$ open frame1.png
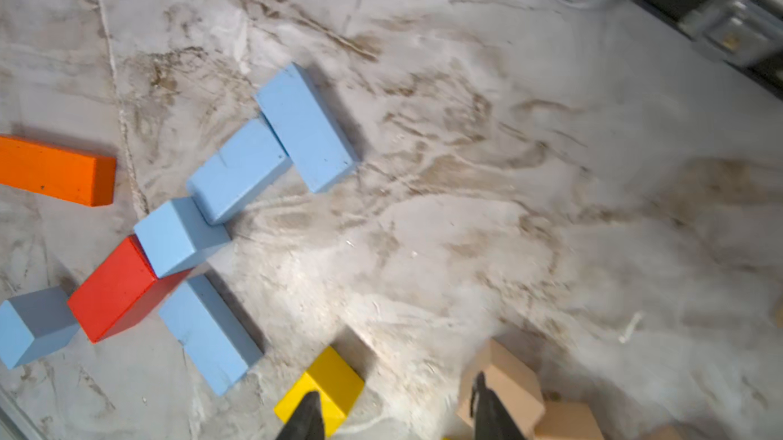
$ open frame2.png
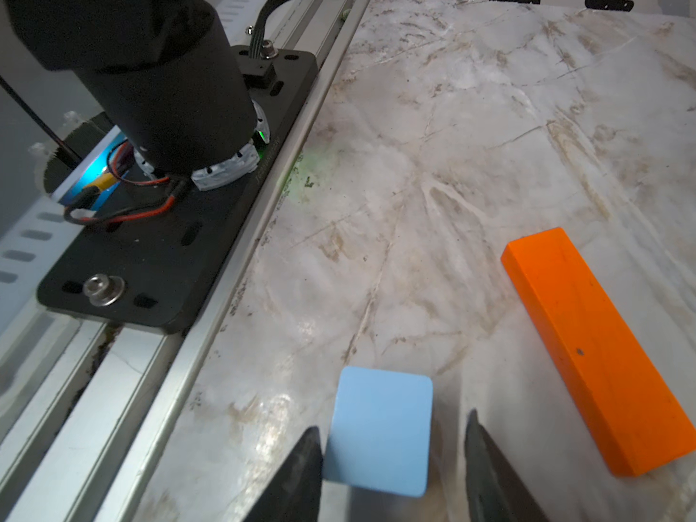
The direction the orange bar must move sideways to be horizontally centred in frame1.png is right.
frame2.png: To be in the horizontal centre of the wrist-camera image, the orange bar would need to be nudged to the left.
